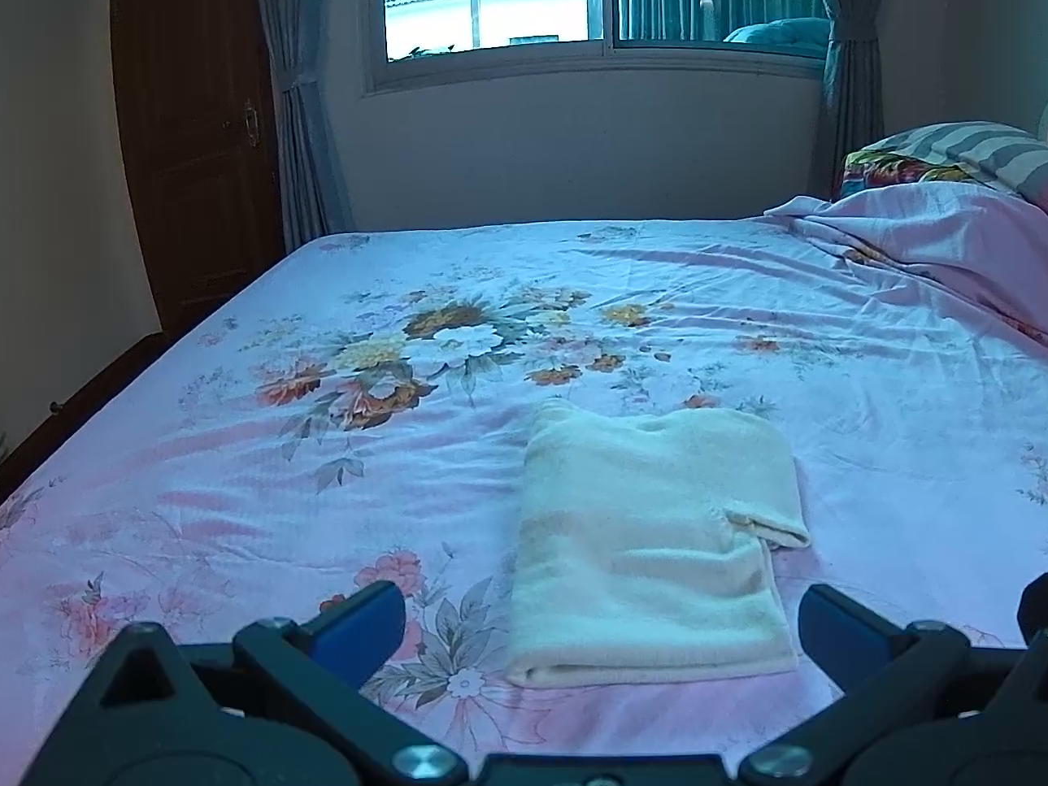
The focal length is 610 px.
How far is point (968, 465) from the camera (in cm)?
54.1
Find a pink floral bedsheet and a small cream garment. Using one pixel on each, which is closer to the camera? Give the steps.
Pink floral bedsheet: pixel (213, 462), depth ≈ 58.6 cm
Small cream garment: pixel (653, 535), depth ≈ 45.5 cm
Comparison: 45.5 < 58.6
Closer: small cream garment
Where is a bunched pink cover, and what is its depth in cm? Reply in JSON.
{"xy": [985, 242], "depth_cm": 80.7}
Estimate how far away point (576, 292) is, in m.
0.950
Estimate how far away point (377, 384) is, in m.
0.714
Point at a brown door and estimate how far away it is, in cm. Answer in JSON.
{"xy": [189, 121], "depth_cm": 175.5}
